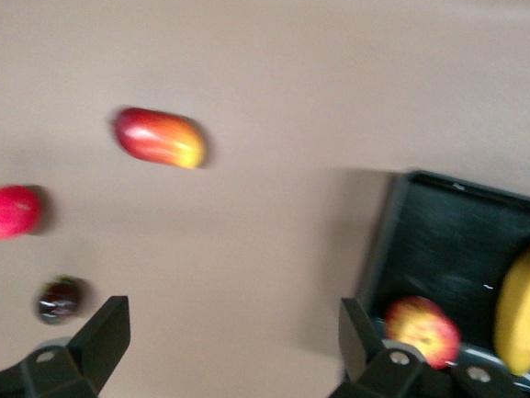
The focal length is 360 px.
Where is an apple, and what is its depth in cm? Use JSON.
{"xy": [424, 328], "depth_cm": 38.7}
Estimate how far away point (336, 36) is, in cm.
43.0
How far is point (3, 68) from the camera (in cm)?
50.7
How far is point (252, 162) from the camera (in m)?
0.464
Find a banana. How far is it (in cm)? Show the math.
Pixel: (522, 311)
Edges: (520, 255), (520, 375)
Size in pixels = 375 - 255 = 120 px
Physical size ≈ 13.3 cm
Depth = focal length · physical size / size in pixels = 360 · 13.3 / 120 = 39.9 cm
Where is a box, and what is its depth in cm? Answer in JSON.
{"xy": [438, 233], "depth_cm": 43.4}
